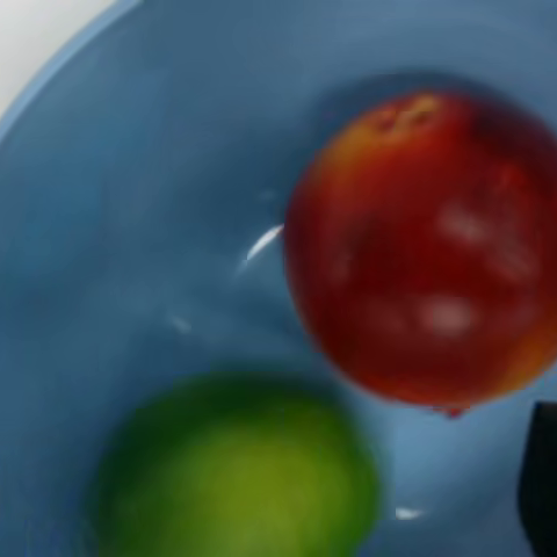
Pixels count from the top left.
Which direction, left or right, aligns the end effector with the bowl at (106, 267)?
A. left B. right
A
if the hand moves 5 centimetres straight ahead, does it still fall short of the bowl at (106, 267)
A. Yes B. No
A
